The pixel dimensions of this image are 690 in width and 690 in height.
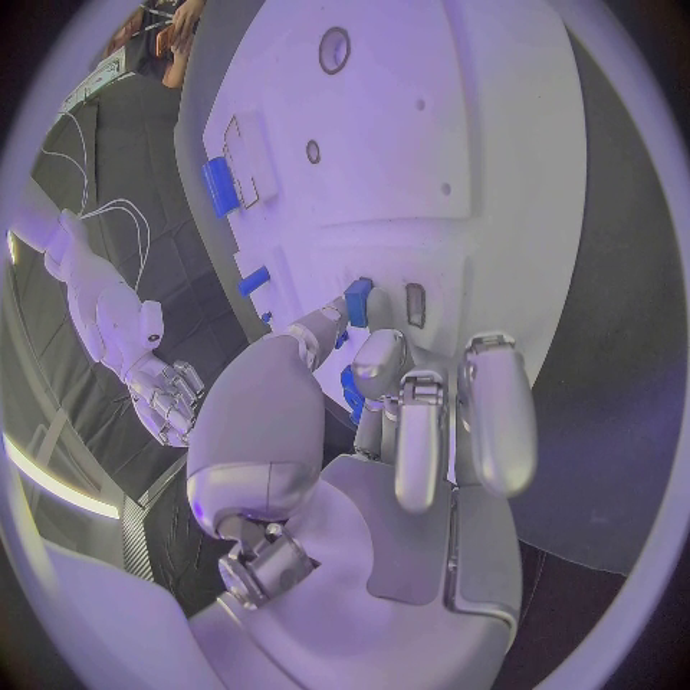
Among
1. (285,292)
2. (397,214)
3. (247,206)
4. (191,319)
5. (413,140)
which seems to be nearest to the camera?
(413,140)

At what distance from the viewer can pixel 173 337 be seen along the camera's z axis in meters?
0.819

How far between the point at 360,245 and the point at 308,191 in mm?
51

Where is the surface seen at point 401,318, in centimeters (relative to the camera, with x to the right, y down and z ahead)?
(3.5, -1.5, 12.4)

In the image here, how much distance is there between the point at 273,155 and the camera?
12.9 centimetres

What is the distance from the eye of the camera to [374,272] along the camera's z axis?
0.398 ft

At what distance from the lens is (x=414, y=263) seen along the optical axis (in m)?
0.099

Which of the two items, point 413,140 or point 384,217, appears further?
point 384,217

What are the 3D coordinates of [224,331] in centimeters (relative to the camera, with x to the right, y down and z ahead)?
(-79.1, -8.2, 111.0)

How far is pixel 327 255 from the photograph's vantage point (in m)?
0.150

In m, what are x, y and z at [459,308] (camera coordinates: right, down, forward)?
(0.059, -0.017, 0.093)

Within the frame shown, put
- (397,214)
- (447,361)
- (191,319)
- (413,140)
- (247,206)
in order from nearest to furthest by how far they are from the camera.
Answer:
(413,140) < (397,214) < (447,361) < (247,206) < (191,319)

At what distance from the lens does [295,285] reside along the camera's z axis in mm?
214

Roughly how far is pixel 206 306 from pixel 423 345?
4.007 feet

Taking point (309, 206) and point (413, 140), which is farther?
point (309, 206)

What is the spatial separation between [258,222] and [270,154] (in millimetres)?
85

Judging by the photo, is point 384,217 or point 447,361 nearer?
point 384,217

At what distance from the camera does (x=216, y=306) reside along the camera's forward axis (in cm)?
101.3

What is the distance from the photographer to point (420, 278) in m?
0.100

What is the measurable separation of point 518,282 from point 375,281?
0.083m

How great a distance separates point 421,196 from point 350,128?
49 mm

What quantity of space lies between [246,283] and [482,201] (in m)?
0.223

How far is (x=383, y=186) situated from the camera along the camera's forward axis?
86 mm
